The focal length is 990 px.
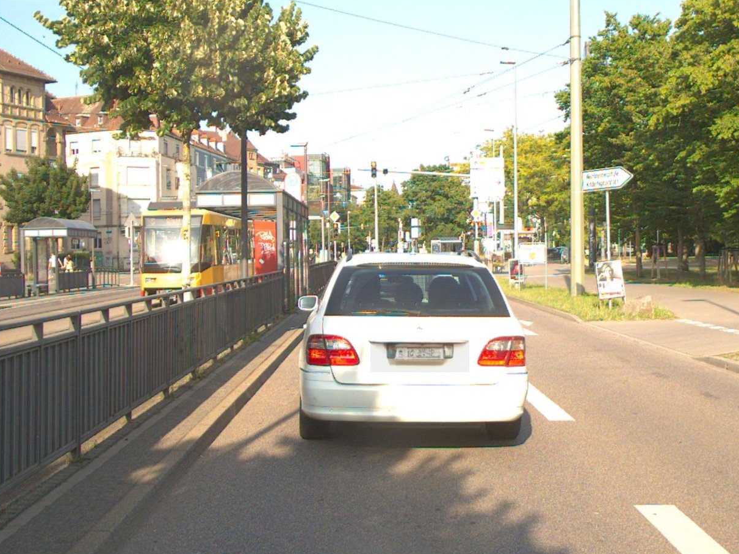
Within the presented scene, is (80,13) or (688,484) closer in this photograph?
(688,484)

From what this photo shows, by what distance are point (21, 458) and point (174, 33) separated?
793 centimetres

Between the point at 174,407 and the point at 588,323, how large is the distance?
565 inches

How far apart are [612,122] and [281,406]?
111 feet

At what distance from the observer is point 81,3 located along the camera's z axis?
1222 centimetres

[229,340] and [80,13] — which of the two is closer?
[80,13]

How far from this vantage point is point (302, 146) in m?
31.0

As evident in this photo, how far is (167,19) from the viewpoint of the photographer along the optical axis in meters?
12.5

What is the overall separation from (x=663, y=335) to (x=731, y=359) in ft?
16.3

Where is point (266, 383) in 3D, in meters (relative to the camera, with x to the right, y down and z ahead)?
(-1.18, 1.16, 11.40)

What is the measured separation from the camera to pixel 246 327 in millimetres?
14904

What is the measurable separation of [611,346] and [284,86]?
7.08m

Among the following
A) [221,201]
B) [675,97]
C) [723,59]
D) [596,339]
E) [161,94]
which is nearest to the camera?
[161,94]

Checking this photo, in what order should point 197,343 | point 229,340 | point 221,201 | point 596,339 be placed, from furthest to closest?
point 221,201
point 596,339
point 229,340
point 197,343

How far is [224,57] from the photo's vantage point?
12.4m

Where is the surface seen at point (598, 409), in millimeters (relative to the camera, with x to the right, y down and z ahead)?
(2202, 1209, 9434)

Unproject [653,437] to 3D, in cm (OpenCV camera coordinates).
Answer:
(232, 125, 805)

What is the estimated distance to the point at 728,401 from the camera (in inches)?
393

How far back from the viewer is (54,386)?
19.8ft

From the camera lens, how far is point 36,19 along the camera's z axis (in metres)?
12.3

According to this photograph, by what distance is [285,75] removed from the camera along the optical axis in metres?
13.0

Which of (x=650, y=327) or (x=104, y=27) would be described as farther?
(x=650, y=327)

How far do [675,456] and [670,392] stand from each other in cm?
366
